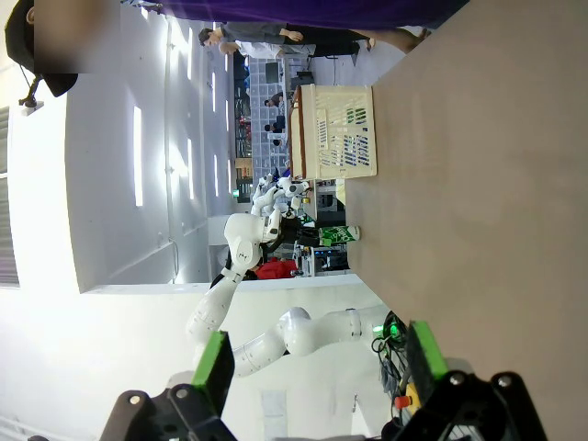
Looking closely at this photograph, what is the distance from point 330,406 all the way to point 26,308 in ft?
6.095

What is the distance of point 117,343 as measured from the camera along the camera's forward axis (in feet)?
5.057

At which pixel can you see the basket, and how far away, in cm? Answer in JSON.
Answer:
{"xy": [334, 133], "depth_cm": 80.3}

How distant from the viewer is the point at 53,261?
74.03 inches

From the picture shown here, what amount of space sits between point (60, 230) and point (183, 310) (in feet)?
3.743

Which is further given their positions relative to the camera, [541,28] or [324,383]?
[324,383]

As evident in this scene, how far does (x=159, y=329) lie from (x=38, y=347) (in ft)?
3.024

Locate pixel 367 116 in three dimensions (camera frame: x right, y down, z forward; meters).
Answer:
(0.202, -0.289, 0.796)

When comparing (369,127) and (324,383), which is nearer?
(369,127)

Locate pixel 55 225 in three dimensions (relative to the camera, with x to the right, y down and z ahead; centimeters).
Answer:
(-155.4, -3.5, 187.1)

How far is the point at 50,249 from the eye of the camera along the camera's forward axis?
1.875 meters

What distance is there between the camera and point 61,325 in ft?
5.107

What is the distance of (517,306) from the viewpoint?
33.4cm

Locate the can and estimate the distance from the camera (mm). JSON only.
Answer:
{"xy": [336, 236], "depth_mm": 1029}

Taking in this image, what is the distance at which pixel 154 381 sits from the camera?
1.528 m

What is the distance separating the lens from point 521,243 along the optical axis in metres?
0.327

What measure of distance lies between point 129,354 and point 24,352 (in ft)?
2.819

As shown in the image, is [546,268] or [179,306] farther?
[179,306]

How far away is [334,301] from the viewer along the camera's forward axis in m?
1.524
